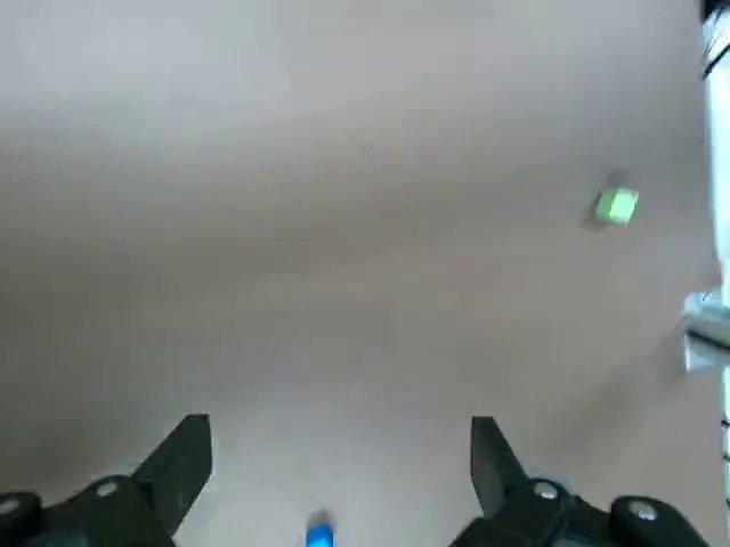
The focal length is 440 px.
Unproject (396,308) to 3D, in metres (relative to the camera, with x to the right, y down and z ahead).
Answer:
(0.025, 0.025, 0.382)

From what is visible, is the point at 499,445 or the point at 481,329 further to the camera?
the point at 481,329

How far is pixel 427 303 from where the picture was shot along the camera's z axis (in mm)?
385

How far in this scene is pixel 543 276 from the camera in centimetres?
39.2

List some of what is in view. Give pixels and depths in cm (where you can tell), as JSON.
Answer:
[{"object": "blue cube", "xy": [319, 533]}, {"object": "green cube", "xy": [617, 205], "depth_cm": 37.6}]

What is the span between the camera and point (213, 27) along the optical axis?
32.5 cm

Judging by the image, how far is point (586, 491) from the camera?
1.449ft

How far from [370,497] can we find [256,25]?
0.414m

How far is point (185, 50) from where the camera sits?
32.5 cm

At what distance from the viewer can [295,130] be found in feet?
1.134

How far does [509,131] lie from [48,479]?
0.491 m

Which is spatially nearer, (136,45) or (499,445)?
(499,445)

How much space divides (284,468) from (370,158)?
28.3 cm

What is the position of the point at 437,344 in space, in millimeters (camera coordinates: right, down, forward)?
(62, 58, 393)

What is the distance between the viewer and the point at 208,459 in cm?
13.8

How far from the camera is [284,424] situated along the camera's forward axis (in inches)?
15.41

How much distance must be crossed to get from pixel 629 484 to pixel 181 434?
1.582ft
